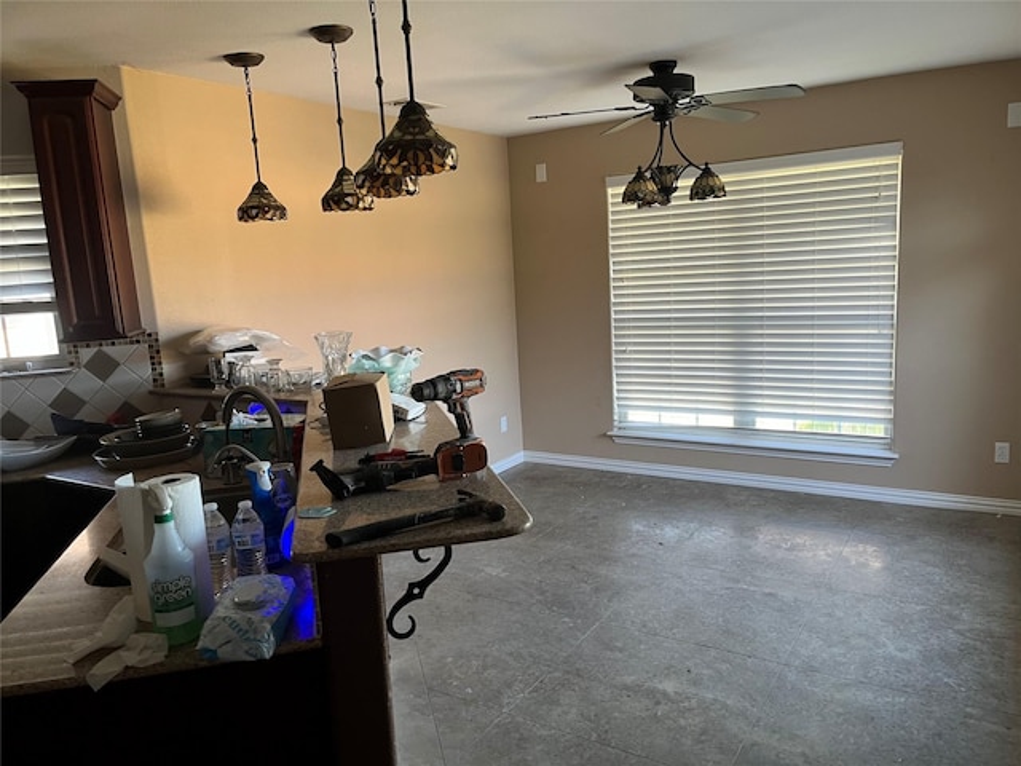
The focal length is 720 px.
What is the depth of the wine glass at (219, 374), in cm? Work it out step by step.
Endpoints: (220, 354), (225, 394)
Real size ~ 18.9 cm
Size in pixels = sqrt((225 - 220)**2 + (394 - 354)**2) = 40 px
Depth = focal length * real size / size in pixels = 720 * 18.9 / 40 = 340.2 cm
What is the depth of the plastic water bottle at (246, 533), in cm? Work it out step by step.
Endpoints: (245, 499), (252, 575)
Real size ~ 16.8 cm
Size in pixels = sqrt((252 - 245)**2 + (575 - 499)**2) = 76 px
Depth = focal length * real size / size in pixels = 720 * 16.8 / 76 = 159.2 cm
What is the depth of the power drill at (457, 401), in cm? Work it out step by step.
Endpoints: (452, 370), (452, 479)
Real size ~ 31.8 cm
Size in pixels = 479 - 370 = 109 px
Depth = focal length * real size / size in pixels = 720 * 31.8 / 109 = 210.1 cm
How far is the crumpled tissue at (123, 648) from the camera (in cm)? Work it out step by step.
Endpoints: (93, 690), (158, 633)
Real size ~ 15.7 cm
Size in pixels = sqrt((158 - 93)**2 + (690 - 633)**2) = 86 px
Depth = focal length * real size / size in pixels = 720 * 15.7 / 86 = 131.4 cm
